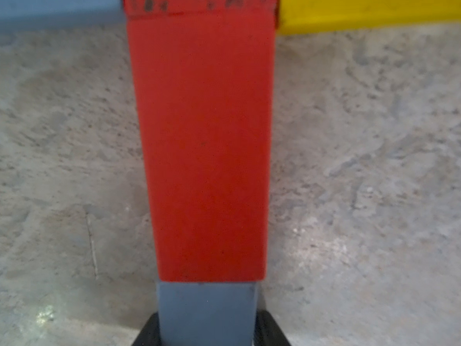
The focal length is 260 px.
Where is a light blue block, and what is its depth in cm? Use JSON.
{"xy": [208, 313], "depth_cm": 7.8}
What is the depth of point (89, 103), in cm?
6.8
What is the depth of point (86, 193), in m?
0.077
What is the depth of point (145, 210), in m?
0.078
